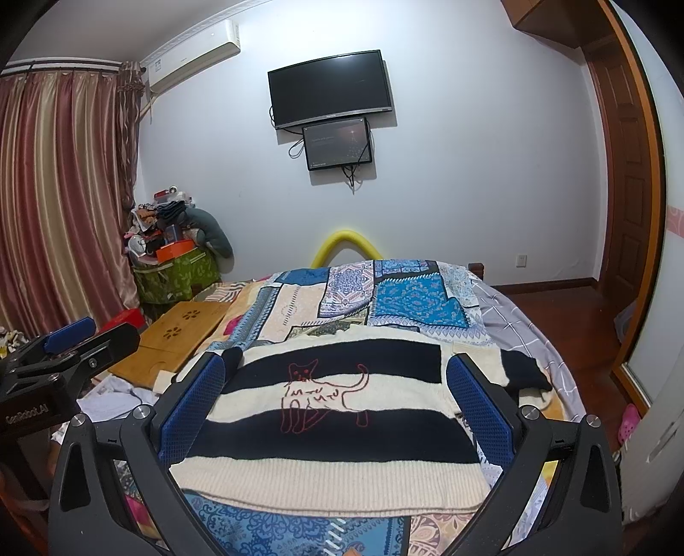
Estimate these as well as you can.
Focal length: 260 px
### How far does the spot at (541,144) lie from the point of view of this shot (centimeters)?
About 118.4 centimeters

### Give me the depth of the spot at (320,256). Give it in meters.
About 1.752 meters

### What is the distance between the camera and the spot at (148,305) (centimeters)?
About 169.5 centimeters

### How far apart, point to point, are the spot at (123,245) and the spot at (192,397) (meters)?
About 2.172 meters

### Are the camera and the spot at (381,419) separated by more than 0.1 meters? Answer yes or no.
Yes

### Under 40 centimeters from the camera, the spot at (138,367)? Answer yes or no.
No

